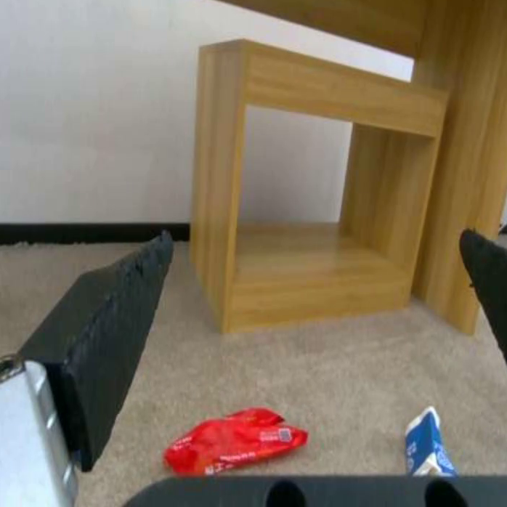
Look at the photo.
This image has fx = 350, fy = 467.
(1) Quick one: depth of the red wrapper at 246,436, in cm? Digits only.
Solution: 52.2
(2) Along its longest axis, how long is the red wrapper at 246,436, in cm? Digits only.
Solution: 18.2
